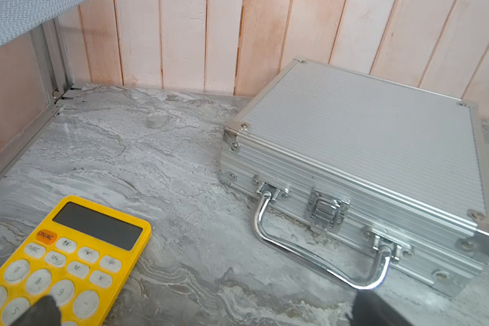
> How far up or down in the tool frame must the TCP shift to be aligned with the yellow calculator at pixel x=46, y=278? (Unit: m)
Down: 0.087 metres.
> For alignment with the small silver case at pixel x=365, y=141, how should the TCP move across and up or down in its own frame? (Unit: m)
Right: 0.139 metres, down: 0.034 metres.
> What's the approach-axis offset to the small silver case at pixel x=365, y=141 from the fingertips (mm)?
170 millimetres.
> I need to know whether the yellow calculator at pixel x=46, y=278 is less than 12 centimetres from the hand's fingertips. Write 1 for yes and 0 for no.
0
